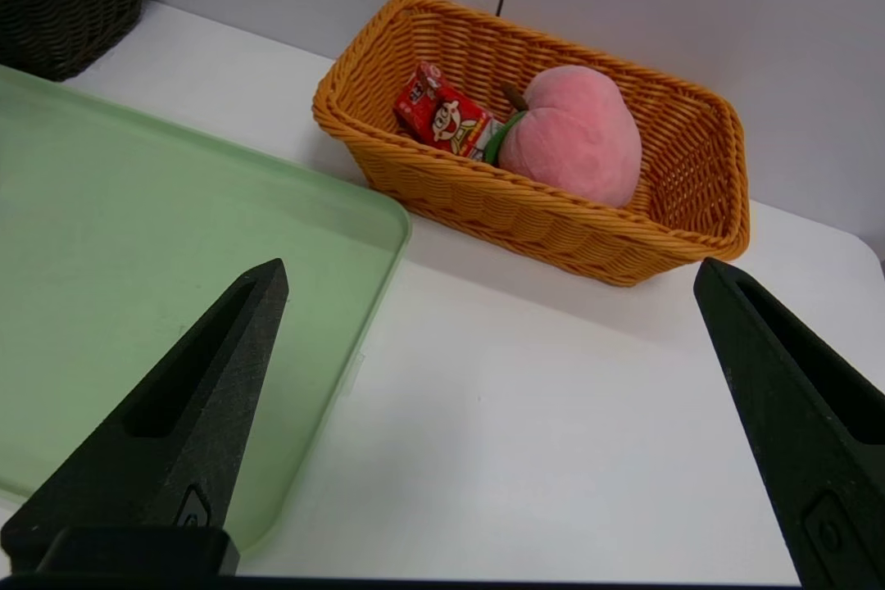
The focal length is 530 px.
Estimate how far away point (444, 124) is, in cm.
40.2
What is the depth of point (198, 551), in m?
0.056
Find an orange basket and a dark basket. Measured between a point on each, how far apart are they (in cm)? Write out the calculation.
Orange basket: pixel (681, 207), depth ~ 41.0 cm
Dark basket: pixel (43, 38), depth ~ 39.2 cm
Gap across the image ~ 49.7 cm
Depth gap = 41.0 - 39.2 = 1.8 cm
Straight-line distance = sqrt(gap across the image**2 + depth gap**2) = sqrt(49.7**2 + 1.8**2) = 49.7 cm
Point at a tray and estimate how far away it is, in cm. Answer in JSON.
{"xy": [138, 210], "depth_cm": 36.6}
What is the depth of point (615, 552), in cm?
29.1
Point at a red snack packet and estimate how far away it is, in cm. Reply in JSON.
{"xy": [456, 125], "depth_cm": 39.8}
